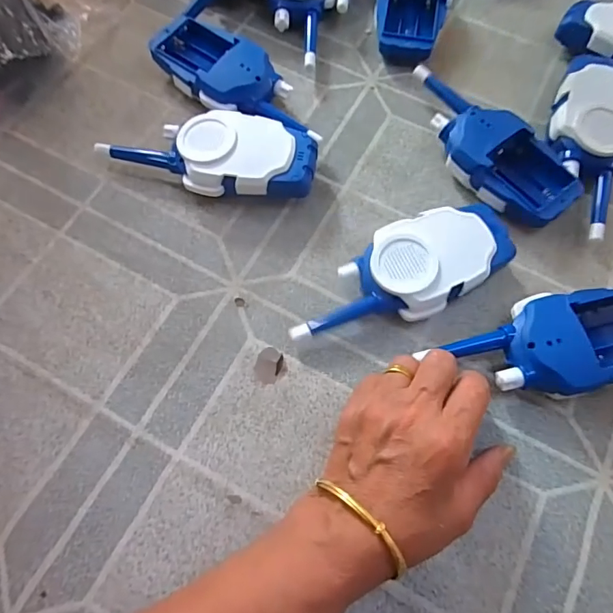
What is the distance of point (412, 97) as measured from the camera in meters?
0.392

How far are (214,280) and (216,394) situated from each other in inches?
3.25

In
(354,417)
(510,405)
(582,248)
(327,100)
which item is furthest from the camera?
(327,100)

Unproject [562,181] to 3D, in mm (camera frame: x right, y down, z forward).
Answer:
(192, -94, 339)

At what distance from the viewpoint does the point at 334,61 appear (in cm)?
40.4

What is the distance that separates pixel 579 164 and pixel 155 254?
33.1 cm

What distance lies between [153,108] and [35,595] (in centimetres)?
35.1

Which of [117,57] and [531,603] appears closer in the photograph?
[531,603]

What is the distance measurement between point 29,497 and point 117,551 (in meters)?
0.063

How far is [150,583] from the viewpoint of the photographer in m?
0.255

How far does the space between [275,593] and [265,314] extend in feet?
0.556

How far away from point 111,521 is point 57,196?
237 mm

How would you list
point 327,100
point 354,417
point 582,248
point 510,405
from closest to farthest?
point 354,417, point 510,405, point 582,248, point 327,100

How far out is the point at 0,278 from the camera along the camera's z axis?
320 mm

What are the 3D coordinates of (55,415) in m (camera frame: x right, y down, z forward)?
(-0.160, 0.069, 0.287)

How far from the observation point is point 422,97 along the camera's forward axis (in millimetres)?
391

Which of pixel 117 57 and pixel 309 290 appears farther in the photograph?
pixel 117 57

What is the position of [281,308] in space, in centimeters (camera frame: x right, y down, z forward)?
(-1.8, 0.1, 32.3)

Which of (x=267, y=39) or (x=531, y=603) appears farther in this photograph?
(x=267, y=39)

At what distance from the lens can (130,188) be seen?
0.352m

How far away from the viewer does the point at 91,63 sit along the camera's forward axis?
0.385 meters

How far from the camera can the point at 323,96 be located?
0.392m

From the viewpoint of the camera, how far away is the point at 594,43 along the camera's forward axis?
381 millimetres
